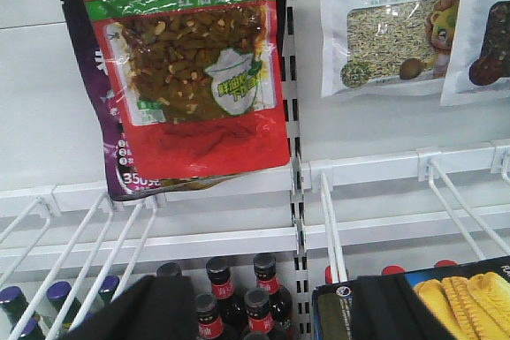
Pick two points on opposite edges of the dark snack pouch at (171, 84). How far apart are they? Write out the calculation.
Real size ≈ 14.2 cm
Edge pixels: (113, 90), (280, 75)
Size in pixels = √((280 − 113)² + (90 − 75)²) = 168 px
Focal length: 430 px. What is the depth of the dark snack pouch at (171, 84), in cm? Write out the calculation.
Distance = focal length × real size ÷ size in pixels = 430 × 14.2 ÷ 168 = 36.3 cm
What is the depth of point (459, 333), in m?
0.236
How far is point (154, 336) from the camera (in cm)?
9.0
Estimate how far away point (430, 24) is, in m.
0.386
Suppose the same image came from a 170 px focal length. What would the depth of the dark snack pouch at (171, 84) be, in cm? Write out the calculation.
Distance = focal length × real size ÷ size in pixels = 170 × 14.2 ÷ 168 = 14.4 cm
